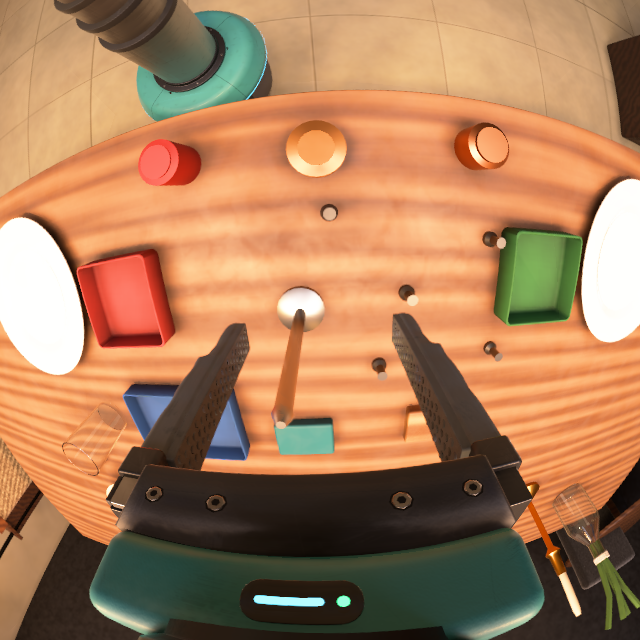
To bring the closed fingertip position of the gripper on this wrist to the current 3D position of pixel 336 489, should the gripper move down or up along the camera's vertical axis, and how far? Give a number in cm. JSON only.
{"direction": "down", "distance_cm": 2.7}

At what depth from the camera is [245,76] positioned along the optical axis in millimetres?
531

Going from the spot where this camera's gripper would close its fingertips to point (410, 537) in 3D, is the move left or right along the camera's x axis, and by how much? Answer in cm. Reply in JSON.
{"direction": "right", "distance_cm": 1.6}

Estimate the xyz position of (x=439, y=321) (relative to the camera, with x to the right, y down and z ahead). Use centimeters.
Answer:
(14.1, 0.2, 34.0)

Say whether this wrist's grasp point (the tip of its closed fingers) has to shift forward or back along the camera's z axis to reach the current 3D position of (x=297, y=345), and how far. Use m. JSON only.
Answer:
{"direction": "forward", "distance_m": 0.078}

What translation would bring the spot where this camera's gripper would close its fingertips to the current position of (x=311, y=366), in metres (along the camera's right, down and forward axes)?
(-0.010, 0.050, 0.197)

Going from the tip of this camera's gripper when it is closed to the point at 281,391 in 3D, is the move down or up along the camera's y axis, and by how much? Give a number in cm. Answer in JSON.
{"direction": "down", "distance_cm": 3.9}

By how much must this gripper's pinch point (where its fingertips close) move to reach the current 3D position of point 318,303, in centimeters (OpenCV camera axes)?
(-0.1, -2.4, 15.4)

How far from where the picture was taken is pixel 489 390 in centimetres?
38.2

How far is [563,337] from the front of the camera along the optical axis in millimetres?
348

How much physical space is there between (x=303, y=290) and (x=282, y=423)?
0.579 feet

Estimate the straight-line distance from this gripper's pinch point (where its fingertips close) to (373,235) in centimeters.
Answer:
17.3

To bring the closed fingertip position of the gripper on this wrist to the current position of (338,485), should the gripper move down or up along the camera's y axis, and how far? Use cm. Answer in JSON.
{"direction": "down", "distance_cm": 2.7}

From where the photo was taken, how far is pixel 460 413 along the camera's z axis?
0.084 m

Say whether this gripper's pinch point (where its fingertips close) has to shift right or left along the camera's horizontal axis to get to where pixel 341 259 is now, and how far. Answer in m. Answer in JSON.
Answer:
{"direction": "right", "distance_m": 0.023}

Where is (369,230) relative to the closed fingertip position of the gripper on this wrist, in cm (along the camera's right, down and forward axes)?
(5.1, -9.8, 13.2)

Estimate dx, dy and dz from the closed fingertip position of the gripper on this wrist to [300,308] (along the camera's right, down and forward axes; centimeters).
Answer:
(-2.0, -1.9, 15.0)

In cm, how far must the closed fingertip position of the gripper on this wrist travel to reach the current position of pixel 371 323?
18.3
